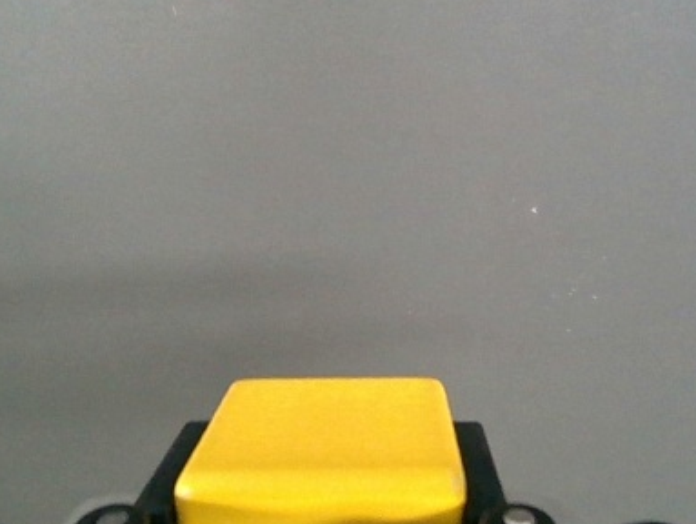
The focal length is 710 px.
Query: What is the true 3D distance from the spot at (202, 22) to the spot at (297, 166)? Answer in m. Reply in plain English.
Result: Between the spot at (202, 22) and the spot at (297, 166), the distance is 0.124 m.
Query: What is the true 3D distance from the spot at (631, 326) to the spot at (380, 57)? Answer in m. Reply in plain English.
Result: Between the spot at (631, 326) and the spot at (380, 57), the distance is 0.287 m.
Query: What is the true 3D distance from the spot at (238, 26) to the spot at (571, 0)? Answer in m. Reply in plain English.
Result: Between the spot at (238, 26) and the spot at (571, 0), the distance is 0.238 m.
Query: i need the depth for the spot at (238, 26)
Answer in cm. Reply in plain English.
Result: Looking through the camera, the spot at (238, 26) is about 49.9 cm away.
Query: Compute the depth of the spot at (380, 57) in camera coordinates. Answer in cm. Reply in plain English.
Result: The spot at (380, 57) appears at a camera distance of 50.1 cm.
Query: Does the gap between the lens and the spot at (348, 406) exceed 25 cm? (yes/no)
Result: No
